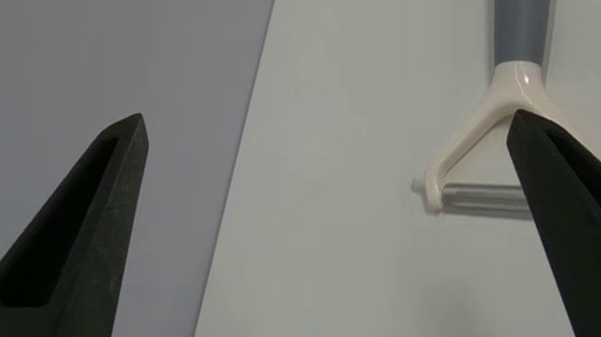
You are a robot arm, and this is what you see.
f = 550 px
Between the peeler seen at (519,14) and the spot at (458,179), the distance is 7.2cm.
distance from the spot at (192,64) to the spot at (93,98) is roughly 6.2cm
Measured from the camera, the spot at (487,35) is 24.8cm away.
From the camera's viewpoint, the farther of the peeler seen at (519,14) and the spot at (192,64) is the spot at (192,64).
Looking through the camera, the spot at (458,179) is about 23.7cm away.
The distance from the camera to the spot at (308,66) comes out to 30.0cm.
The distance from the spot at (487,35) to the spot at (412,249) is 10.2cm.
The range from the camera to the spot at (412,249) is 23.8cm.
